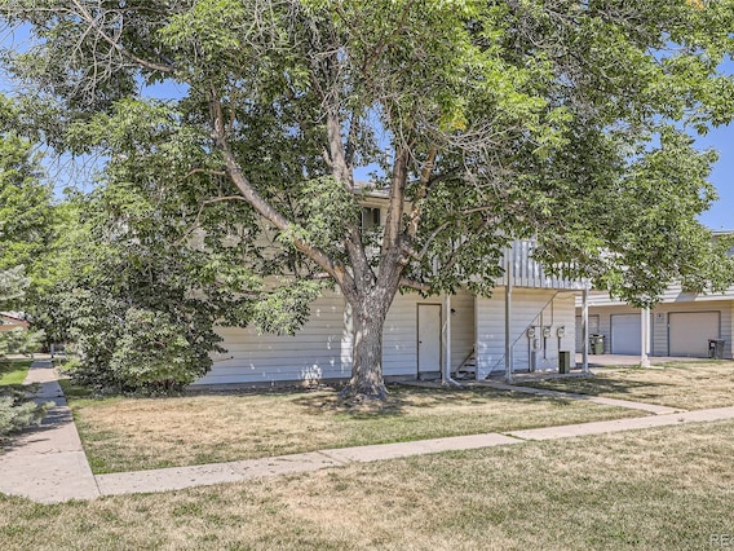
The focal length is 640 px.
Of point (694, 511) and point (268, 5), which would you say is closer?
point (694, 511)

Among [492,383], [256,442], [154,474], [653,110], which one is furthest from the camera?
[492,383]

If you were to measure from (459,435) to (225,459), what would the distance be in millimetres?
3220

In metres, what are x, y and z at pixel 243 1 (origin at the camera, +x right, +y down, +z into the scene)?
(-1.75, -3.89, 9.13)

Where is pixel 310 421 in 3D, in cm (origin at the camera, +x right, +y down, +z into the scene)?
(-89, 229, 1010)

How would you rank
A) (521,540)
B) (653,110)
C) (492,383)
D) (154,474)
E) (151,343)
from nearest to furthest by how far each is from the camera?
(521,540)
(154,474)
(653,110)
(151,343)
(492,383)

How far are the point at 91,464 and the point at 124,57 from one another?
8019 millimetres

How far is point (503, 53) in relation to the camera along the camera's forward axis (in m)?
11.0

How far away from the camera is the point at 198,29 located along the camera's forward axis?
9.07 meters

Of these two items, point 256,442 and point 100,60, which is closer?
point 256,442

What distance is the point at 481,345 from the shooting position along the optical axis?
18.2 meters

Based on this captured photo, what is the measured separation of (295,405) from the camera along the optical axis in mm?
12053

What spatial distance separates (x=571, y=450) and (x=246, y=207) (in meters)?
8.05

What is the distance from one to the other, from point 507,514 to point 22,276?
21.7 ft

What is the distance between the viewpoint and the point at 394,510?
17.2 ft

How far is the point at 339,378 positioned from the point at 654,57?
10134mm

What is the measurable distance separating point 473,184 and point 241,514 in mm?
7359

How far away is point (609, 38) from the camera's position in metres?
10.1

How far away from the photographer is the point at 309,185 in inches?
444

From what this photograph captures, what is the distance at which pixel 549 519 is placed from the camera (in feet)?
16.5

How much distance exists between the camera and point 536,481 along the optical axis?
6.14m

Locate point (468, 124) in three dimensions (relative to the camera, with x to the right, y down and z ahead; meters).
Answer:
(1.57, -2.33, 9.86)

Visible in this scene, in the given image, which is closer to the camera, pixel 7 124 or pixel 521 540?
pixel 521 540
